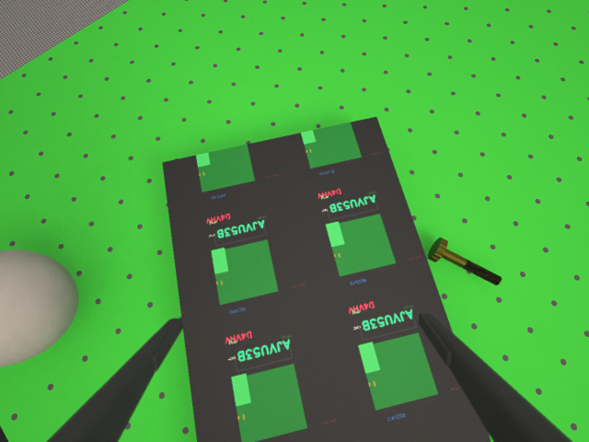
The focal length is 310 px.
Between the bolt near (460,261) and pixel (476,424), the one lying at greater depth is the bolt near (460,261).
Between pixel (243,424) and pixel (187,168), the one lying at greater depth is pixel (187,168).
Pixel (335,275) lies at roughly 21.4 centimetres from the camera.
Going straight from the book near (308,296) to the ball near (33,304) covers 16.8 centimetres.
The camera is separated from the book near (308,296) by 21.0 centimetres.
The distance from the bolt near (460,261) to pixel (421,432) is 11.7 centimetres.
The ball near (33,304) appears at a camera distance of 18.9 centimetres.
